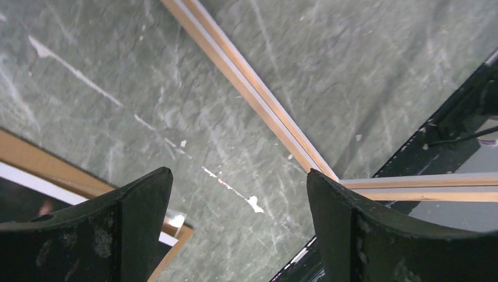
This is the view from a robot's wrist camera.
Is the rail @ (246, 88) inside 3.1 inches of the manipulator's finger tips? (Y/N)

N

